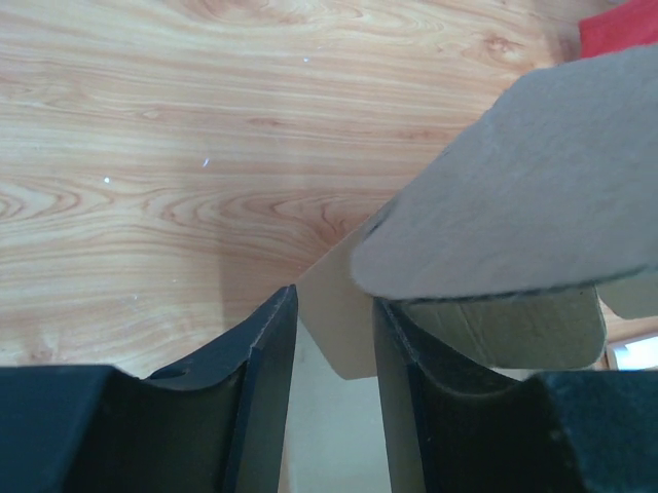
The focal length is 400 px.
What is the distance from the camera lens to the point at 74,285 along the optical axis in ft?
0.789

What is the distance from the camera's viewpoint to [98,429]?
33 millimetres

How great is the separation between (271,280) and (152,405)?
0.250 m

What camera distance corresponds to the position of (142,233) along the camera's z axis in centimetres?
26.0

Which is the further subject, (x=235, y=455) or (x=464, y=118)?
(x=464, y=118)

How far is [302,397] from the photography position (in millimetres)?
285

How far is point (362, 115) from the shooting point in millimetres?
345

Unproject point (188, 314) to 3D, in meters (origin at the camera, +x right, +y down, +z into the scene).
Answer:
(-0.097, 0.043, 0.264)

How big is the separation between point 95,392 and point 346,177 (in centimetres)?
30.6

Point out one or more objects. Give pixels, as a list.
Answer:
- box (514,196)

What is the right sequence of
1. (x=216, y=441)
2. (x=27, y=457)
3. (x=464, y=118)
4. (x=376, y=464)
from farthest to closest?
1. (x=464, y=118)
2. (x=376, y=464)
3. (x=216, y=441)
4. (x=27, y=457)

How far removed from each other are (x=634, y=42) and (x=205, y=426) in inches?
20.65

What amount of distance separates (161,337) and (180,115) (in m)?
0.154

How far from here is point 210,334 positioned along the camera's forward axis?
26.8 centimetres

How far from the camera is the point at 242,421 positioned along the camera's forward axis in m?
0.068

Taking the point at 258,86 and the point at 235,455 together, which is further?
the point at 258,86

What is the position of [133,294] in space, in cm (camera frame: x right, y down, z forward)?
(-12.8, 2.8, 25.2)

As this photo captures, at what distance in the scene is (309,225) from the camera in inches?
12.19
